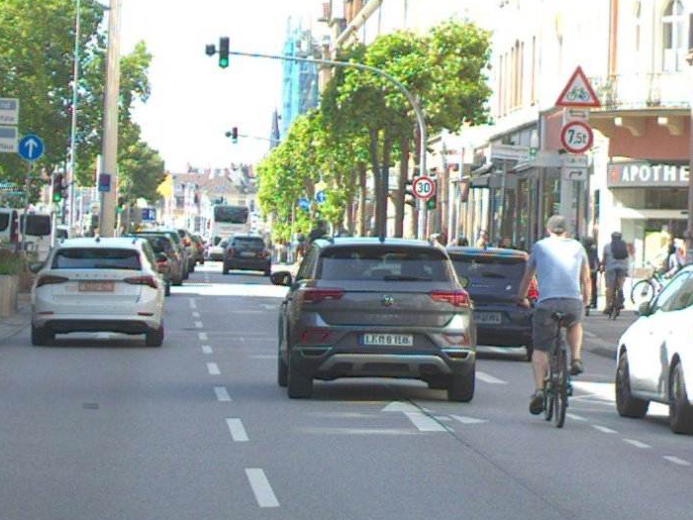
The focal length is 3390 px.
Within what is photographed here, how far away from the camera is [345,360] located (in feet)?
103

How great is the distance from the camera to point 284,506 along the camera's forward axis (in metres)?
19.6

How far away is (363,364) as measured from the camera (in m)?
31.4

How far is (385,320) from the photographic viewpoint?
3129 centimetres
